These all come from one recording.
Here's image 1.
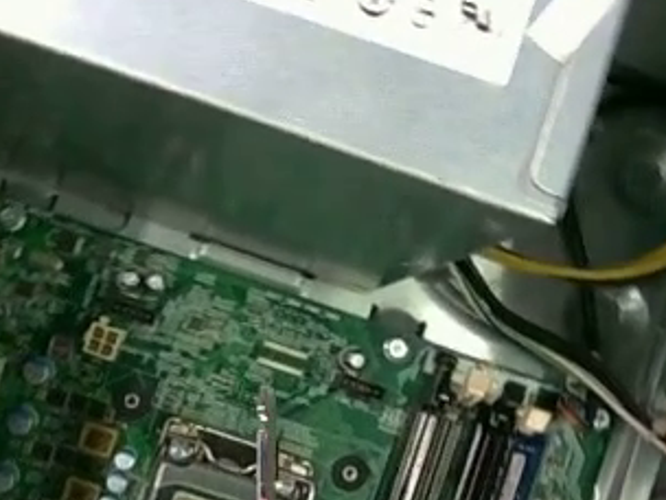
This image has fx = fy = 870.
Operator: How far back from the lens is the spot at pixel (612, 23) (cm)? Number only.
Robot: 15.8
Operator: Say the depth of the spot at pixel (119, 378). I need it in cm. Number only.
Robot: 27.2
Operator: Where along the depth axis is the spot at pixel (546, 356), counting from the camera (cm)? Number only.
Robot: 29.3
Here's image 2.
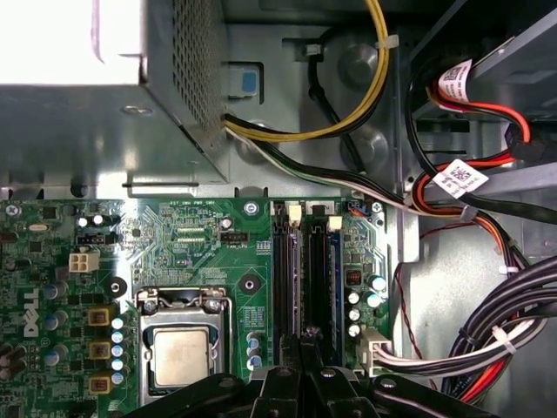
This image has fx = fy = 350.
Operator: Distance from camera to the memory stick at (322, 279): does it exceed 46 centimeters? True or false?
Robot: false
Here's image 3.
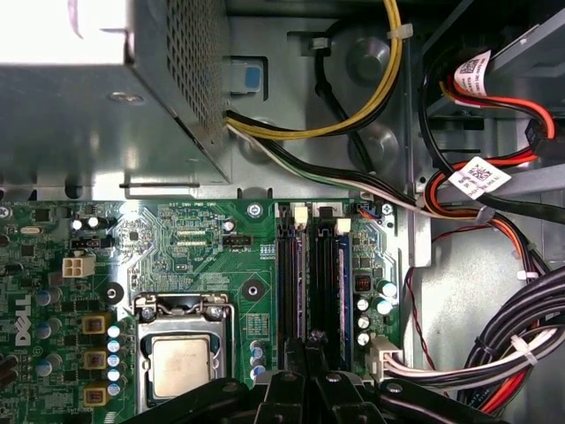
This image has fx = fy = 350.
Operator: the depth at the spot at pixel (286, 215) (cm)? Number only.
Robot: 18.9
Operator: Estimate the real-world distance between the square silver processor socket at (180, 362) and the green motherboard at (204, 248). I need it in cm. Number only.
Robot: 6.0
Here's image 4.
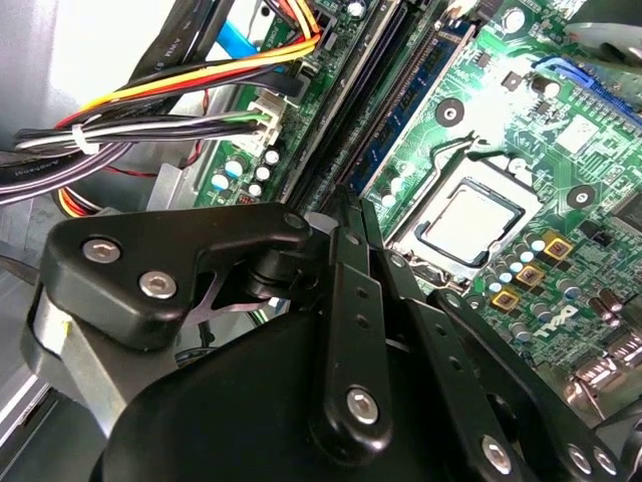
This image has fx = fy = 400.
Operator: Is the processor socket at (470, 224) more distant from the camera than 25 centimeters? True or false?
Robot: false
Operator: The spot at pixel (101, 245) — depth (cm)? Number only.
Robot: 7.7
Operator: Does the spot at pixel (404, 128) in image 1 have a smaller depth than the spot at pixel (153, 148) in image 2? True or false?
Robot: false
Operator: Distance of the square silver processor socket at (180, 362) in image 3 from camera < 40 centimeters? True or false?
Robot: true
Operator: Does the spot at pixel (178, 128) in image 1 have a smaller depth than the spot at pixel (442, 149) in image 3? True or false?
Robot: true
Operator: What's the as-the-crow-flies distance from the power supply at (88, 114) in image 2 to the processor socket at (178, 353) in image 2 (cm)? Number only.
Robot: 15.2
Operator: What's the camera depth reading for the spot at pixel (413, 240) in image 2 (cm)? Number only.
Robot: 20.7
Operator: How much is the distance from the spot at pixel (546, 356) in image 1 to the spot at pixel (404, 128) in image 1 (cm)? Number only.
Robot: 16.4
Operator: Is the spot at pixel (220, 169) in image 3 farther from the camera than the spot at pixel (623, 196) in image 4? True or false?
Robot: false
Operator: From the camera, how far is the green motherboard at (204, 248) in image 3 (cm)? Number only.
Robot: 18.9
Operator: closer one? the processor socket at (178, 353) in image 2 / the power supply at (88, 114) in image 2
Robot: power supply
